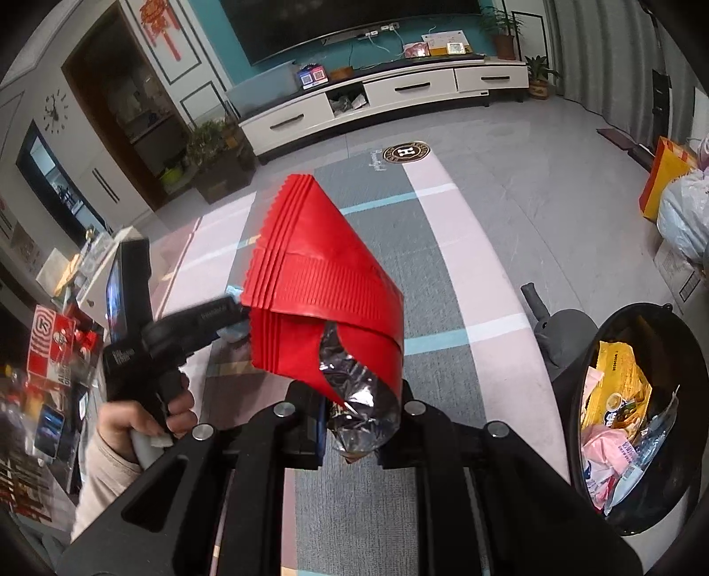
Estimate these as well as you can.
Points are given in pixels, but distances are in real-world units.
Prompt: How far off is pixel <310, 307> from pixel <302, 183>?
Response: 3.6 centimeters

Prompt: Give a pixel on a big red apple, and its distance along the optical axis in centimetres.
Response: I can't find the big red apple in this picture.

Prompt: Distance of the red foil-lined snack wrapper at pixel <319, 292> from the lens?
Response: 6.7 centimeters

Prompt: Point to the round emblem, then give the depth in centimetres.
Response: <406, 151>, 41.7 centimeters

